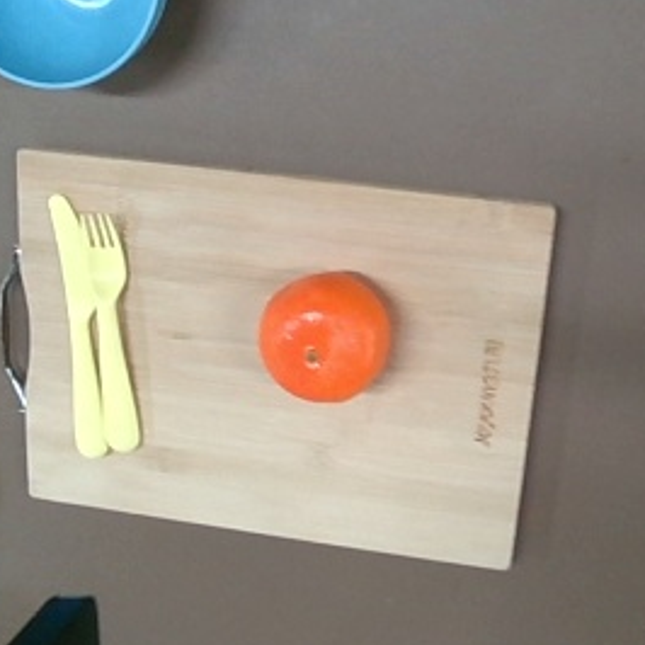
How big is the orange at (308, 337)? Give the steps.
Actual span ≈ 7.4 cm
Edge pixels: (260, 337), (391, 337)
Span in the image = 391 − 260 = 131 px
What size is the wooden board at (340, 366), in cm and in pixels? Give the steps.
Actual span ≈ 32.4 cm
Edge pixels: (32, 332), (534, 388)
Span in the image = √((534 − 32)² + (388 − 332)²) = 505 px
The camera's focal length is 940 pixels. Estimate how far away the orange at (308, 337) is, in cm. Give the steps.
Distance = focal length × actual span ÷ span in the image = 940 × 7.4 ÷ 131 = 53.1 cm
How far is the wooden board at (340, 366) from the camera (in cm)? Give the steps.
Distance = focal length × actual span ÷ span in the image = 940 × 32.4 ÷ 505 = 60.3 cm
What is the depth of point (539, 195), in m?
0.554
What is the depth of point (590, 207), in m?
0.552
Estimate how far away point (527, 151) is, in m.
0.548
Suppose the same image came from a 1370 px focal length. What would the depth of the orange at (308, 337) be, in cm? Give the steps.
Distance = focal length × actual span ÷ span in the image = 1370 × 7.4 ÷ 131 = 77.4 cm
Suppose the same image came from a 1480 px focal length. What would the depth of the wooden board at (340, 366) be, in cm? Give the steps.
Distance = focal length × actual span ÷ span in the image = 1480 × 32.4 ÷ 505 = 95.0 cm
